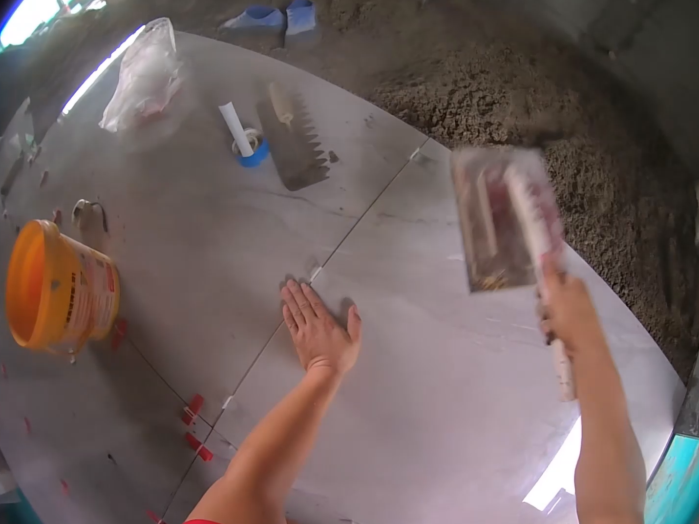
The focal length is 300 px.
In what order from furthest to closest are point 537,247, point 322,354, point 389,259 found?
point 389,259 > point 322,354 > point 537,247

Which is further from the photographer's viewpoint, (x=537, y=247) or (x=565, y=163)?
(x=565, y=163)

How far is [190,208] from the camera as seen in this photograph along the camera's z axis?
580 mm

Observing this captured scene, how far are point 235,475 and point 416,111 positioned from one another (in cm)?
74.5

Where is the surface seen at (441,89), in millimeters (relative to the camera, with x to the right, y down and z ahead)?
(215, -436, 637)

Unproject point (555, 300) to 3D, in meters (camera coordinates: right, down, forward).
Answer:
(0.226, 0.041, 0.274)

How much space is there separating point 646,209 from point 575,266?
455 millimetres

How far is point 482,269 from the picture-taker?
377 millimetres

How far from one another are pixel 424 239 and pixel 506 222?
0.624 feet

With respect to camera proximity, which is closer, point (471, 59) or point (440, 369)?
point (440, 369)

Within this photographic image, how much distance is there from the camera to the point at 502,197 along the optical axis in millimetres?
370

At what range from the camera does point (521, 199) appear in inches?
14.14

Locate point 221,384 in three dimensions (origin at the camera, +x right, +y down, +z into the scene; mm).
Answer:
(-248, 223, 497)

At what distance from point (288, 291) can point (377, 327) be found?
170 mm

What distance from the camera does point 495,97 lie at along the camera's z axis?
2.040ft

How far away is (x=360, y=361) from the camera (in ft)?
1.67

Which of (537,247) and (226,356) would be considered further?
(226,356)

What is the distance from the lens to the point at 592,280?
1.691 feet

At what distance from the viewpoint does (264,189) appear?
581 millimetres

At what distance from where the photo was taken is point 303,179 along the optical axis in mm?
577

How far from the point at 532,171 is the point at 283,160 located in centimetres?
46.7

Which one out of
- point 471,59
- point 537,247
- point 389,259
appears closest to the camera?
point 537,247

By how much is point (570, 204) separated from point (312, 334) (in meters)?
0.65
